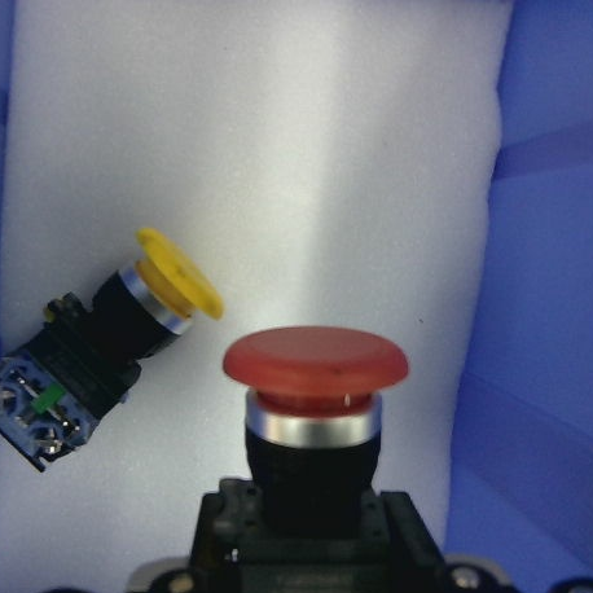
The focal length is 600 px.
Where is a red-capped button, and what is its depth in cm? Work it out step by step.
Position in the image: (325, 363)
Edges: (225, 357), (407, 370)
Apparent size = sqrt((407 - 225)^2 + (370 - 357)^2) = 182 px
True size: about 4.2 cm
Depth = focal length * true size / apparent size = 600 * 4.2 / 182 = 13.8 cm
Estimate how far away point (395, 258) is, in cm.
22.4
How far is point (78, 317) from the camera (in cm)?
19.2
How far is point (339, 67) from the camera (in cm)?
21.4
